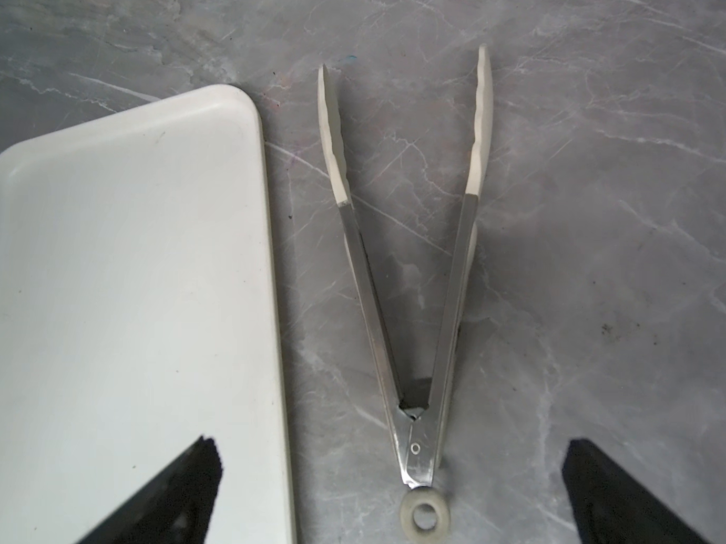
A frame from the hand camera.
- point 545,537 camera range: 8.4 centimeters
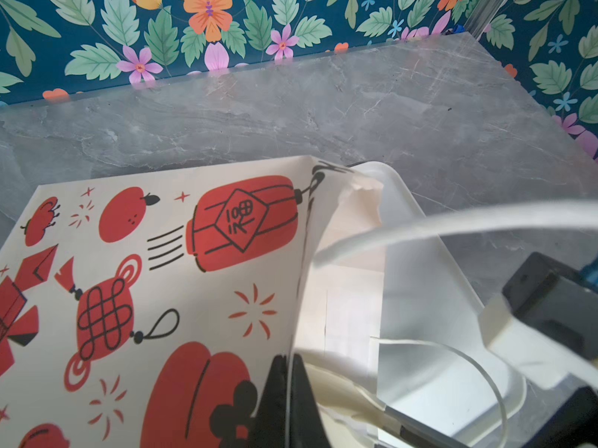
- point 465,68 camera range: 51.8 centimeters
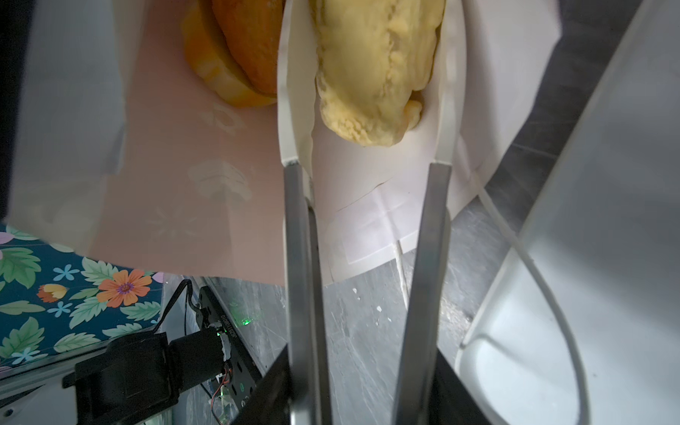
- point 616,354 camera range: 10.9 centimeters
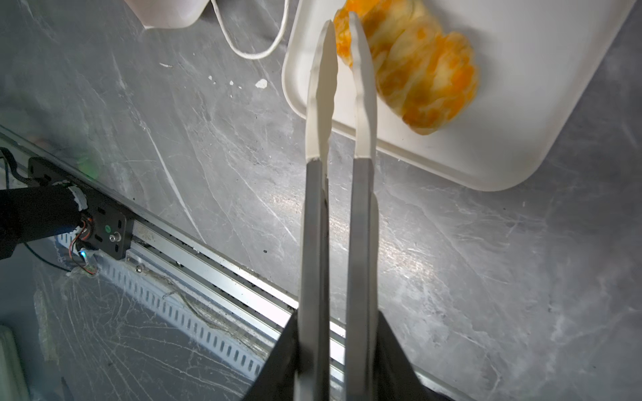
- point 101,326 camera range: 35.1 centimeters
